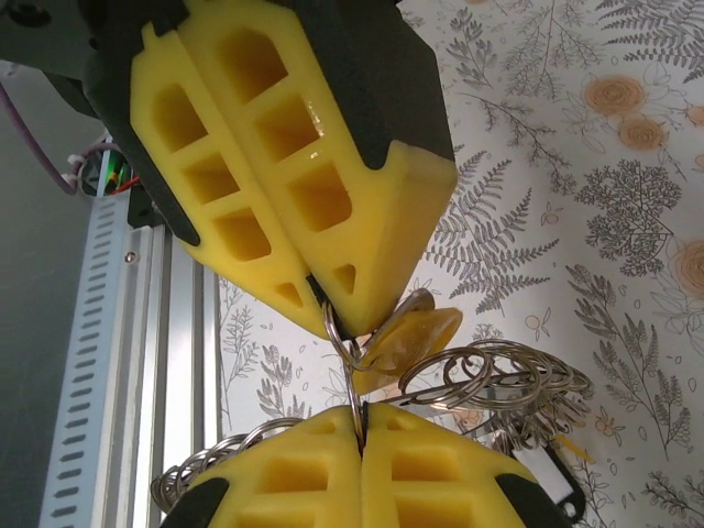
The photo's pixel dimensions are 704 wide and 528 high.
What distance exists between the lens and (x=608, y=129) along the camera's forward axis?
0.985 ft

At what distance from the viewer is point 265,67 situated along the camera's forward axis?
73 millimetres

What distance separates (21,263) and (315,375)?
0.32 meters

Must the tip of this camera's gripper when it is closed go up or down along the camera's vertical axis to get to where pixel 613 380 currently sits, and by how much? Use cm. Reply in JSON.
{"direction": "down", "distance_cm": 2.7}

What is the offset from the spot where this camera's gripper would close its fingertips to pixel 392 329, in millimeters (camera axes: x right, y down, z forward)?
(7, -21, 1)

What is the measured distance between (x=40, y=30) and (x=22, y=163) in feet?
1.63

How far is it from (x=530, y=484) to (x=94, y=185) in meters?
0.48

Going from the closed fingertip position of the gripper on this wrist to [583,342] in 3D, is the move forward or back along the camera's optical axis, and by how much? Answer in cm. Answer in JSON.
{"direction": "forward", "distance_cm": 14.8}

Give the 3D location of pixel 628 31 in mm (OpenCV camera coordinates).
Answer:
(217, -184, 336)

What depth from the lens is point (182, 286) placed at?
33.7 centimetres

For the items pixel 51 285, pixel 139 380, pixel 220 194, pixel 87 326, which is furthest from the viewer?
pixel 51 285

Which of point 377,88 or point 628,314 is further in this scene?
point 628,314

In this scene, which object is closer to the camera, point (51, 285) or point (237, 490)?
point (237, 490)

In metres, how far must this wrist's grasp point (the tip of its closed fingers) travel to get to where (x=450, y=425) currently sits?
0.17

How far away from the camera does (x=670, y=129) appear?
0.945 ft

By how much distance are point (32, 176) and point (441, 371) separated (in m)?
0.47

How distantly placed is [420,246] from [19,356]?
0.39 meters

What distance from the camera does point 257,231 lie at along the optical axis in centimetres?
8.9

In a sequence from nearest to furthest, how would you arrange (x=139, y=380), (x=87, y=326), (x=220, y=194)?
(x=220, y=194)
(x=139, y=380)
(x=87, y=326)

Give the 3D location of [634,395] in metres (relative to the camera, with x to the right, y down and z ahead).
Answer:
(0.147, 0.069, 0.223)

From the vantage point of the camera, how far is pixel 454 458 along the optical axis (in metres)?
0.07

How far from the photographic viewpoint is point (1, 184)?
1.501 feet

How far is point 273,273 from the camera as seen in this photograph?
83 mm

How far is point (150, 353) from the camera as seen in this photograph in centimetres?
31.5

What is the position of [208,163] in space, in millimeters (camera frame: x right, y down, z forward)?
(-27, -18, 79)

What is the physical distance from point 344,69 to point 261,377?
0.25m

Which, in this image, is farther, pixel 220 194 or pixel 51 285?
pixel 51 285
